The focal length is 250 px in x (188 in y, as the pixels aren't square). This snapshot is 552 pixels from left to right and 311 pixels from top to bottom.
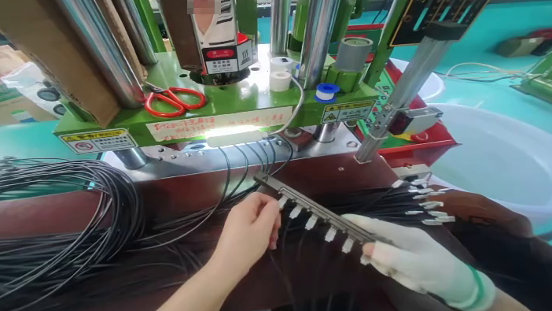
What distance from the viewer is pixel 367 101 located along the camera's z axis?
36.9cm

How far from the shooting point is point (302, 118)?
1.203ft

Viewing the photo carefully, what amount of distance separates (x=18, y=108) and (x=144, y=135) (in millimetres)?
1572

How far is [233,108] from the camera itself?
43.6cm

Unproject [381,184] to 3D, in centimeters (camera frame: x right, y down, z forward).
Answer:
(16.2, 5.5, 42.7)

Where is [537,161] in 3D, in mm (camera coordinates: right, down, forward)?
(931, 15, 1009)

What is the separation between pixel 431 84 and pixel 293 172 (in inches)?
42.73

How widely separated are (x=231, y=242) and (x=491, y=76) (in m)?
2.83

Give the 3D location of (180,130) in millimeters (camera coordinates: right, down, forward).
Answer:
(-133, -45, 330)

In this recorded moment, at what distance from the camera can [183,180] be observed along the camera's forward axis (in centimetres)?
43.1

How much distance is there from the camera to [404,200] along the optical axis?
409mm

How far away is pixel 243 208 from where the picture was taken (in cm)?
30.0

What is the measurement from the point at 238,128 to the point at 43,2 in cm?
27.6

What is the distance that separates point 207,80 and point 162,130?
0.484 feet

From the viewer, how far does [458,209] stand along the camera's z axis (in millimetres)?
692

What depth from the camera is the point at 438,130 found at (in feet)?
1.91

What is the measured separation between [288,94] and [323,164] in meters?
0.18

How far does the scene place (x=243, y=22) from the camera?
0.30 m
